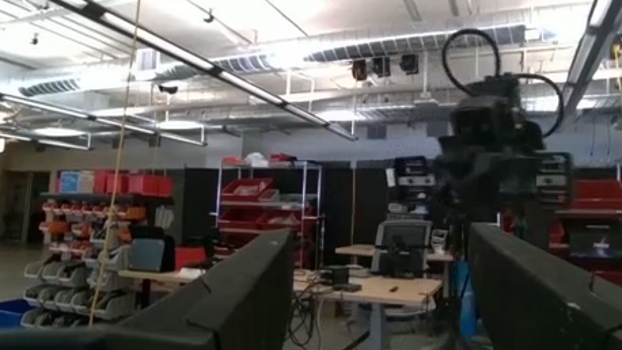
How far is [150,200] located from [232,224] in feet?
8.664

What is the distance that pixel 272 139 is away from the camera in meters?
5.742

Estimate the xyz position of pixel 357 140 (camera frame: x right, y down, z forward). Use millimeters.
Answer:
(597, -434, 5481)

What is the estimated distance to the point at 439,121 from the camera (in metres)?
5.248

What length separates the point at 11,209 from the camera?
229.84 inches

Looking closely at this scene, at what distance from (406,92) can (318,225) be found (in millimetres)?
1903

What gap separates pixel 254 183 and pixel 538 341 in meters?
5.671

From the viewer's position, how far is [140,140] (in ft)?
19.573

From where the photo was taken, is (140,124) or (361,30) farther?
(140,124)

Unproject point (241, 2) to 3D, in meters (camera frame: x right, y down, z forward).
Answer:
(-0.579, -1.454, 3.720)

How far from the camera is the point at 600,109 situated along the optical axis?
4683 millimetres

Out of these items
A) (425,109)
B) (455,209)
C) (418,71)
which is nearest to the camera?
(455,209)

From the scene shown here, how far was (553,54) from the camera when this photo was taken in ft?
13.733

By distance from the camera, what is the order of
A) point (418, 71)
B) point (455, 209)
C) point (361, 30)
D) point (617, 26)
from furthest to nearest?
point (418, 71) > point (361, 30) > point (617, 26) > point (455, 209)

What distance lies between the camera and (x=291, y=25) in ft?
13.216

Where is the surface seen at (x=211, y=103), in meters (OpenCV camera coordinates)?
(-1.218, -0.882, 5.529)

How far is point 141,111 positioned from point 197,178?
3.530 feet

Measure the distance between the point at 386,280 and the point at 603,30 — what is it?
2330 mm

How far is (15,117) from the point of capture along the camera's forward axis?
574.4 centimetres

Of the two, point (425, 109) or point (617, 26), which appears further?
point (425, 109)

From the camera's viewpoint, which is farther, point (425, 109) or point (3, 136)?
point (3, 136)

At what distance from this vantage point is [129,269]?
2810mm

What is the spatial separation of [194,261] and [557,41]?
130.21 inches
